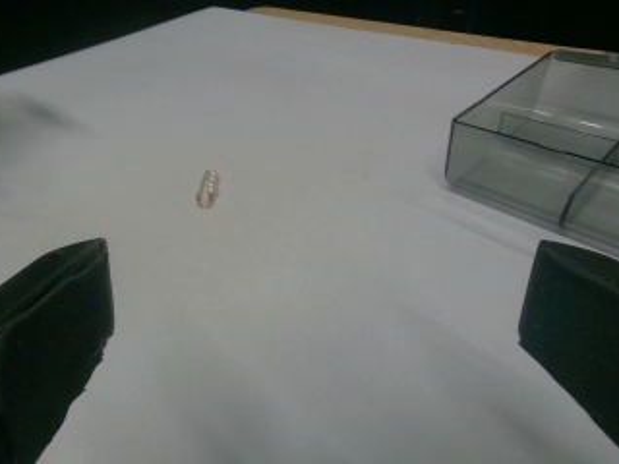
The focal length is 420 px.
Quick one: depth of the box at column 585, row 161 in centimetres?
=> Roughly 18.6cm.
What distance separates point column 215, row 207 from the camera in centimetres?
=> Roughly 25.2cm.
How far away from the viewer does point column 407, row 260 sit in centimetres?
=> Roughly 21.2cm.
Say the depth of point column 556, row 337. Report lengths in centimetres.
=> Roughly 8.5cm.
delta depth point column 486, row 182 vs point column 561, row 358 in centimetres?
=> Roughly 14.4cm.
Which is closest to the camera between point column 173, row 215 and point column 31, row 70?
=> Point column 173, row 215.
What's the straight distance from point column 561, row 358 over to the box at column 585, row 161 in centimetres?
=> Roughly 13.3cm.
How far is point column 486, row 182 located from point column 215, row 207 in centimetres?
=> Roughly 15.2cm.
